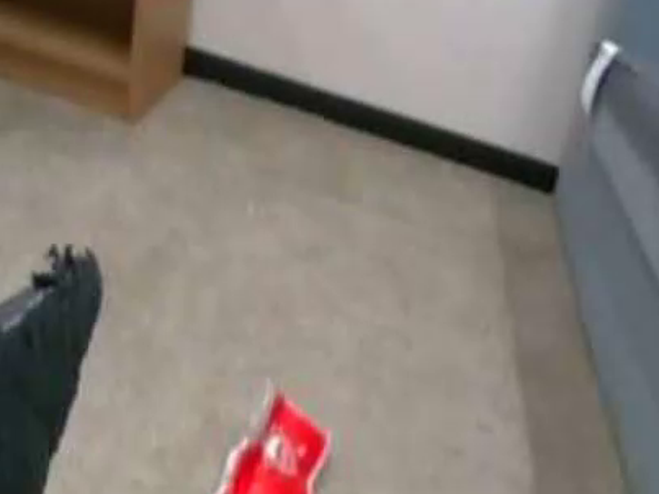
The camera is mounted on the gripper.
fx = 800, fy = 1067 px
far object the red packet at column 273, row 478 vs the point at column 304, row 62 = point at column 304, row 62
depth gap the point at column 254, row 251 vs the point at column 627, row 305 (centimetres) = 16.1
Euclidean distance the red packet at column 273, row 478 to the point at column 268, row 143 (centimetres) = 85.8
range the point at column 254, row 251 to the point at column 304, row 62 (centimetres) = 62.1
the point at column 200, row 123 depth beyond the point at column 92, row 401 (centimetres) = 70.1
the point at column 268, row 143 camera distance (centimetres) = 152.6
